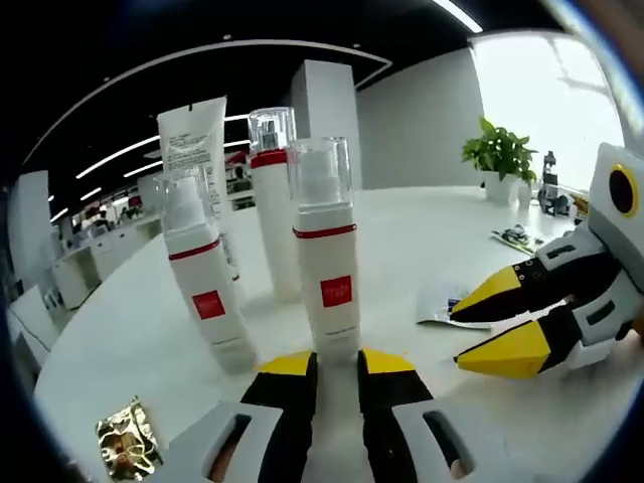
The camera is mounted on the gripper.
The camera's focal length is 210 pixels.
Prompt: Estimate the distance between the camera and pixel (284, 176).
Response: 6.0 in

Prompt: From where this photo was taken, how far away is the tube seen at (195, 141)?
Response: 4.8 in

Prompt: The tube seen at (195, 141) from the red-collared bottle seen at (274, 206), distance?
Response: 3.4 in

Prompt: What's the depth to pixel (389, 154)?
Response: 115.6 in

Prompt: camera distance: pixel (235, 384) less than pixel (374, 229)? (Y/N)
Response: Y

